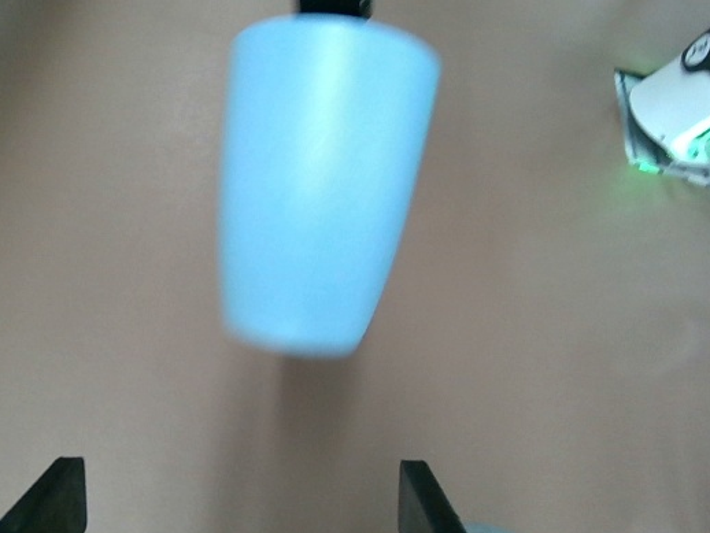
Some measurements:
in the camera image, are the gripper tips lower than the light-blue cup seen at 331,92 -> Yes.
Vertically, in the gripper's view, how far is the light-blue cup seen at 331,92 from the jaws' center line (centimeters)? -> Viewed through the wrist-mounted camera, the light-blue cup seen at 331,92 is displaced vertically from the gripper's boresight by 13.3cm up.
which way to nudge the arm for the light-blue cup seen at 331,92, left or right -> The lateral correction needed for the light-blue cup seen at 331,92 is to the right.
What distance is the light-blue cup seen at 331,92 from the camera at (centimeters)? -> From where the picture was taken, the light-blue cup seen at 331,92 is about 23.2cm away.
